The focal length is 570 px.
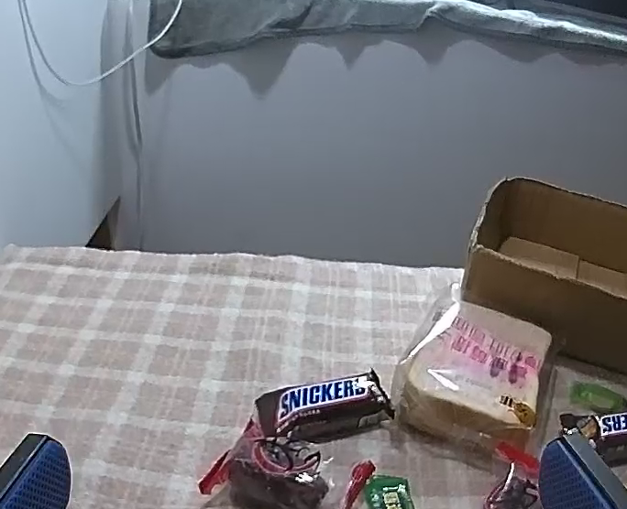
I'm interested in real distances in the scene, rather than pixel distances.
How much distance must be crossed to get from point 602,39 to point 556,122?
157 millimetres

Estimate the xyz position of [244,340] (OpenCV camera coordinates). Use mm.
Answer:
(-47, 58, 375)

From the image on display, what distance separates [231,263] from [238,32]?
44.1 cm

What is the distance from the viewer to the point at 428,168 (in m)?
0.859

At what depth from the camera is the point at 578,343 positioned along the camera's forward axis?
0.365 meters

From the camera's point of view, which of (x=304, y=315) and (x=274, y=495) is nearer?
(x=274, y=495)

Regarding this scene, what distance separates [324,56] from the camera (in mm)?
781

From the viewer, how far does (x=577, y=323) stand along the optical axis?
1.168 feet

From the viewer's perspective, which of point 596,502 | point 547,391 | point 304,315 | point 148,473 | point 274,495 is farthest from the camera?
point 304,315

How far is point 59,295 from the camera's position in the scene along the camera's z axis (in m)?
0.407

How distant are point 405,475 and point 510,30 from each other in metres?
0.692

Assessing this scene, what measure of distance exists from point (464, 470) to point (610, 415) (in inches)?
4.02

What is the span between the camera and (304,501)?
0.242m

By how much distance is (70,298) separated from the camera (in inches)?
15.89

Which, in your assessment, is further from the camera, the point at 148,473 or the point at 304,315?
the point at 304,315

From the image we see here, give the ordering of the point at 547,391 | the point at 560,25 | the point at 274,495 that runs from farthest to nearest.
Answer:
the point at 560,25, the point at 547,391, the point at 274,495

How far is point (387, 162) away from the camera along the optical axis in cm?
85.3

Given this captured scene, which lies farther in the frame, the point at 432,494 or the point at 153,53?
the point at 153,53

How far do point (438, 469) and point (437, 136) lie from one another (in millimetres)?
632

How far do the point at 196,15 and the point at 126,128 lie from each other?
0.676 feet

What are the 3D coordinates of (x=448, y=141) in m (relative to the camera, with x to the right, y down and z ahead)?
(0.207, -0.174, 0.837)

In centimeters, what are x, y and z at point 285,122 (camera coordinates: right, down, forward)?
(-4.1, -19.8, 82.6)

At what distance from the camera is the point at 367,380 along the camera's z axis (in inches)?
12.70
